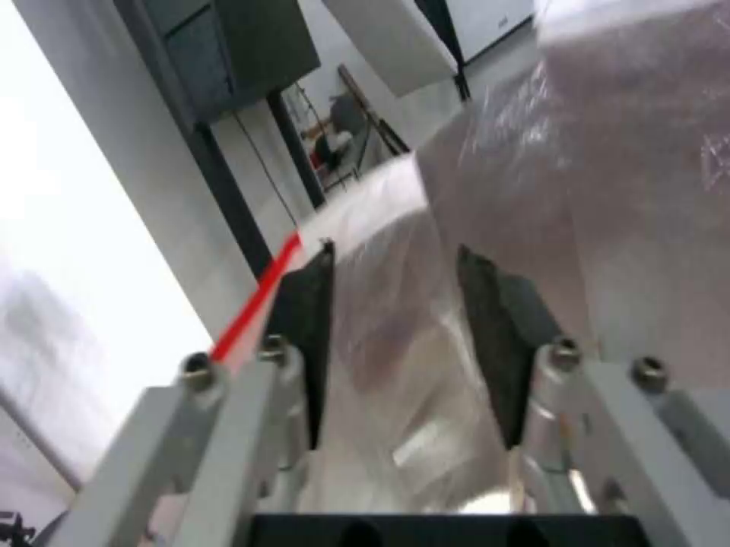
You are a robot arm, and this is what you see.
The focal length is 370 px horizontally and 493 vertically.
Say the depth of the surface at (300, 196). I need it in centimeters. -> Approx. 133.1 cm.
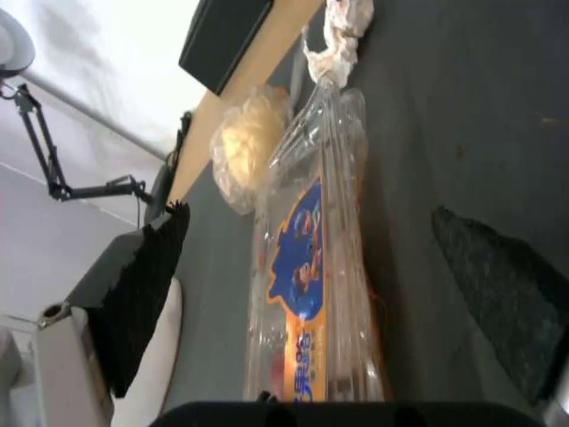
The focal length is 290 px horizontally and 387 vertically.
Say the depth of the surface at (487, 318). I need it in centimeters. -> Approx. 9.1 cm.
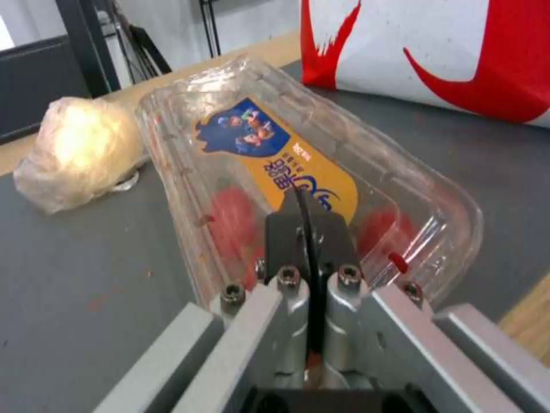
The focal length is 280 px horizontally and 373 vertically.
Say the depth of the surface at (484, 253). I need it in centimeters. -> Approx. 13.1 cm.
